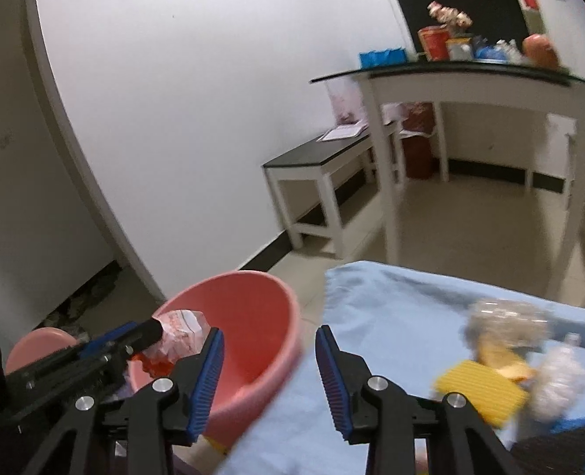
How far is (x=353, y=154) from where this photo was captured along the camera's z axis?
1116 mm

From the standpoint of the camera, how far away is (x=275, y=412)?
8.24 inches

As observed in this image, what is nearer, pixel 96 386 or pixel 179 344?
pixel 96 386

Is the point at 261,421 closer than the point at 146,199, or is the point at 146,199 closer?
the point at 261,421

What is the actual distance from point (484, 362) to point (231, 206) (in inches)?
39.55

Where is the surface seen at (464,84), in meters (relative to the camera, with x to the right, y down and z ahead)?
(0.408, -0.370, 0.469)

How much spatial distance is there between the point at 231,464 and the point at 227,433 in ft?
0.16

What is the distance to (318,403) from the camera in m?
0.21

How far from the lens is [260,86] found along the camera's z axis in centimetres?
107.5

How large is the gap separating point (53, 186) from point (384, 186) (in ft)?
6.54

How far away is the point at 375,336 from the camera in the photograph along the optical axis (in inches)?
10.30

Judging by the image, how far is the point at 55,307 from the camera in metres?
1.40

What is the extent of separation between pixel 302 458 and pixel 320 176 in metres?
0.92

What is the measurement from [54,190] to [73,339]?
1522 mm

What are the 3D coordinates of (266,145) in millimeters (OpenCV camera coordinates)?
(-111, -413, 1156)

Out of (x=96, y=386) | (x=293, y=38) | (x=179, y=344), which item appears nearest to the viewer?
(x=96, y=386)

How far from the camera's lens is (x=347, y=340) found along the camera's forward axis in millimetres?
262

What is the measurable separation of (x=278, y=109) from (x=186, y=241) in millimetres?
736

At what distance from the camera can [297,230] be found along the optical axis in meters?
1.28

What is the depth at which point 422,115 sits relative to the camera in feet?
4.70

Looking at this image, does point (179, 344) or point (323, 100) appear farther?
point (323, 100)

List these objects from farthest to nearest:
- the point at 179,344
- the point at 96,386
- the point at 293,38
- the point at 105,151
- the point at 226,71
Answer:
the point at 293,38
the point at 226,71
the point at 105,151
the point at 179,344
the point at 96,386

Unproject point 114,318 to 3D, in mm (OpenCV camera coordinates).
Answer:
(-1009, 444, 1250)
